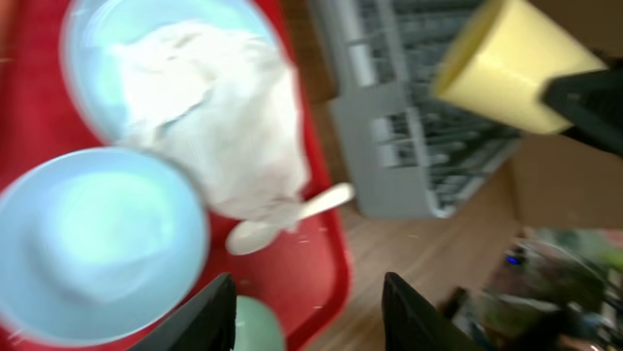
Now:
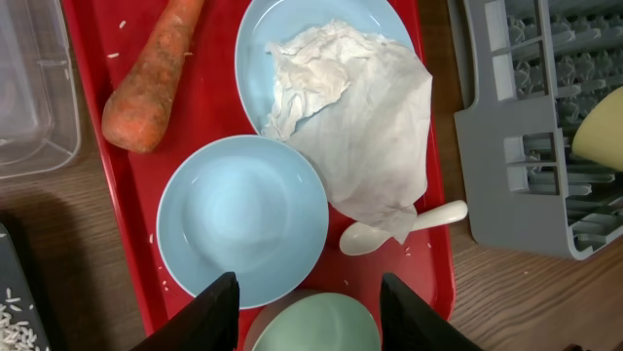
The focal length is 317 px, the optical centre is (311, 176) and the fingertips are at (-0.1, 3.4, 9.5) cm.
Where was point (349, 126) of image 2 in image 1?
[220, 125]
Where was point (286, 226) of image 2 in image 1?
[163, 240]
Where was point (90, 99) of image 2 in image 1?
out of view
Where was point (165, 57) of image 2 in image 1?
out of view
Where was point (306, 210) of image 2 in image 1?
[178, 220]
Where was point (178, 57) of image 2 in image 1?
out of view
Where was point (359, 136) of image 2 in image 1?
[231, 135]
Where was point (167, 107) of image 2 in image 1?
out of view
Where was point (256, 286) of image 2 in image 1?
[136, 308]
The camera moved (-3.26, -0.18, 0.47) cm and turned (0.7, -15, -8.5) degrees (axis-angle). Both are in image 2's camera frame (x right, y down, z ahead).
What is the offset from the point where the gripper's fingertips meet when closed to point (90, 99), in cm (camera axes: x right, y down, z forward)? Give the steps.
Same point in image 1: out of view, so can't triangulate
Estimated depth: about 20.3 cm
Right of the camera: about -14.4 cm
Down from the camera: about -5.0 cm
From the fingertips = (right, down, depth) - fingertips = (-14.4, -5.0, 20.3) - (-0.1, 3.4, 9.5) = (-14.3, -8.4, 10.8) cm
Between the fingers? no
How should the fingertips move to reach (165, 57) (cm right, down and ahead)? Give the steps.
Same point in image 1: out of view, so can't triangulate
Estimated depth: about 21.0 cm
Right of the camera: about -9.8 cm
Down from the camera: about -8.0 cm
From the fingertips = (right, down, depth) - fingertips = (-9.8, -8.0, 21.0) - (-0.1, 3.4, 9.5) = (-9.7, -11.4, 11.5) cm
Between the fingers? no
